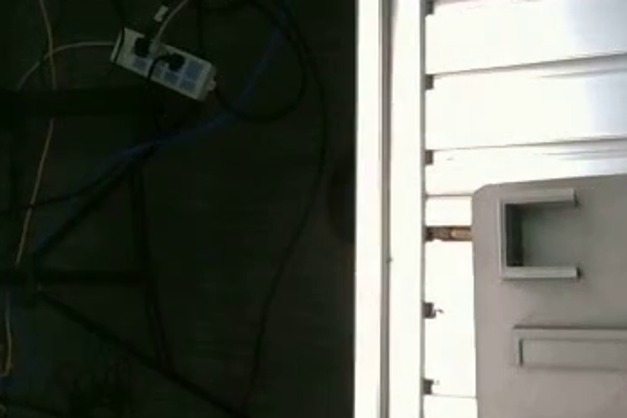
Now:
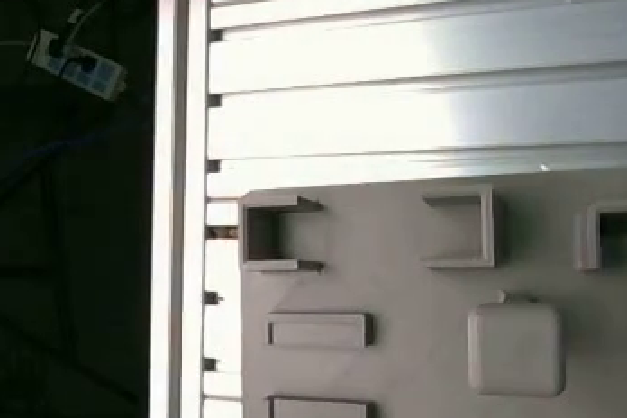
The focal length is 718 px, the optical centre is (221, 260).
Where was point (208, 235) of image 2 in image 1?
[426, 236]
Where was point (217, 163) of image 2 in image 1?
[432, 153]
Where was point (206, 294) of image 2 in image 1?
[424, 305]
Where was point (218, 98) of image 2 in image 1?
[432, 79]
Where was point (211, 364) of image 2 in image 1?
[428, 386]
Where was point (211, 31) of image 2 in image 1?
[426, 2]
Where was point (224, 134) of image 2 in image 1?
[445, 119]
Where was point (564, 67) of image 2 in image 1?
out of view
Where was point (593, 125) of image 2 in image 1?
out of view
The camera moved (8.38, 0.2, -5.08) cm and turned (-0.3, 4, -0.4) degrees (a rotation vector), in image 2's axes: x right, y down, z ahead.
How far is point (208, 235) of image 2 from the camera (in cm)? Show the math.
In image 1: (426, 236)
Lens distortion: small
With the camera's turn undone = (426, 236) rotated by (0.3, -4, 0.4) degrees = (373, 234)
Disparity in x = 373 - 208 = 165 px
Pixels from centre = 373 - 221 = 152 px
Depth = (focal length * move right - pixels from centre * move ahead) / disparity = (718 * 8.38 - 152 * (-5.08)) / 165 = (6016.84 - (-772.16)) / 165 = 6789 / 165 = 41.1 cm
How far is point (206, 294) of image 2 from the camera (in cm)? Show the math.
In image 1: (424, 305)
Lens distortion: small
With the camera's turn undone = (424, 305) rotated by (0.3, -4, 0.4) degrees = (370, 302)
Disparity in x = 370 - 206 = 164 px
Pixels from centre = 370 - 221 = 149 px
Depth = (focal length * move right - pixels from centre * move ahead) / disparity = (718 * 8.38 - 149 * (-5.08)) / 164 = (6016.84 - (-756.92)) / 164 = 6773.76 / 164 = 41.3 cm
